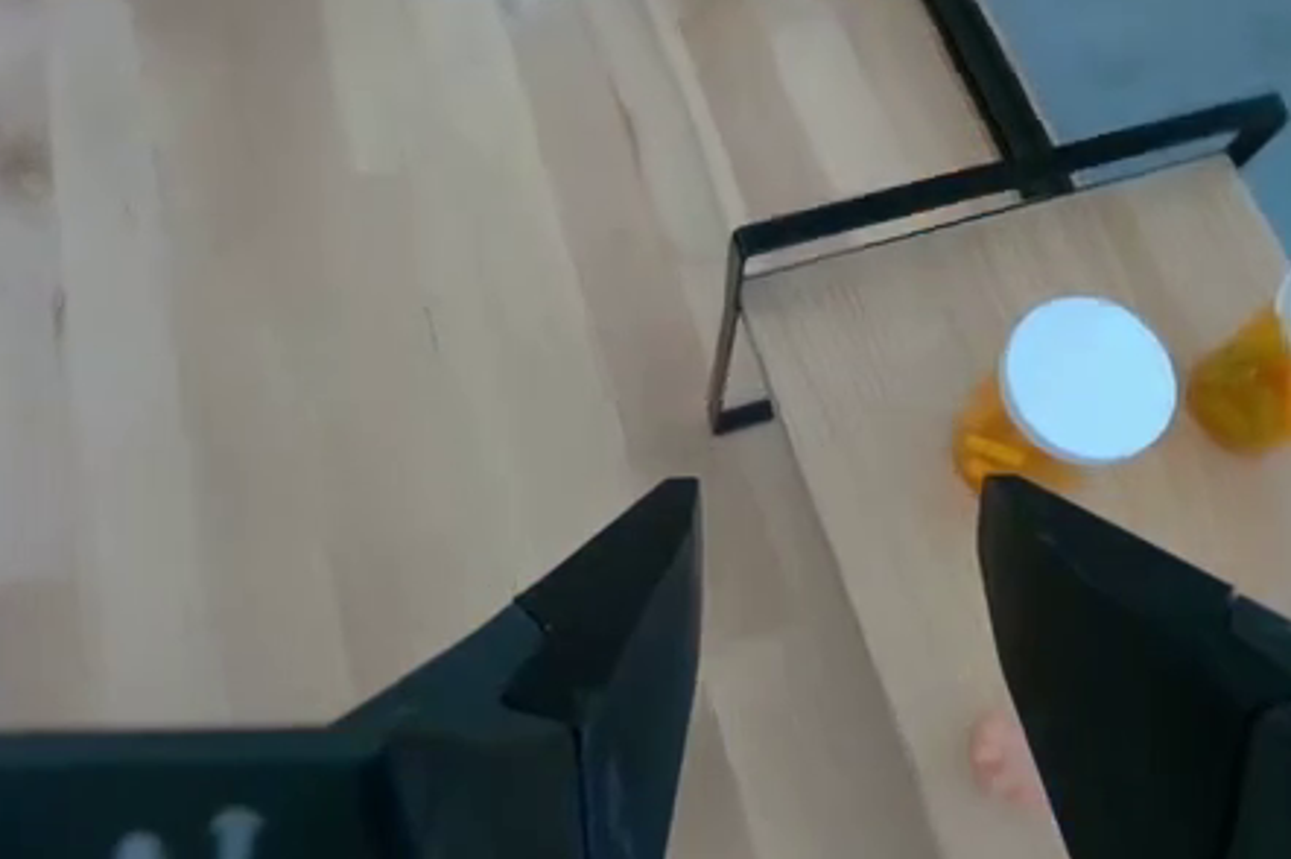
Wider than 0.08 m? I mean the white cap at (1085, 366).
no
